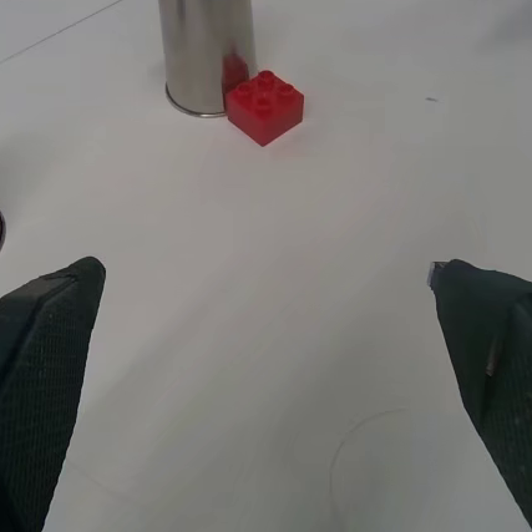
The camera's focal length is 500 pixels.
the block at x=266, y=107 - width	38mm
the block at x=266, y=107 range from camera	260mm
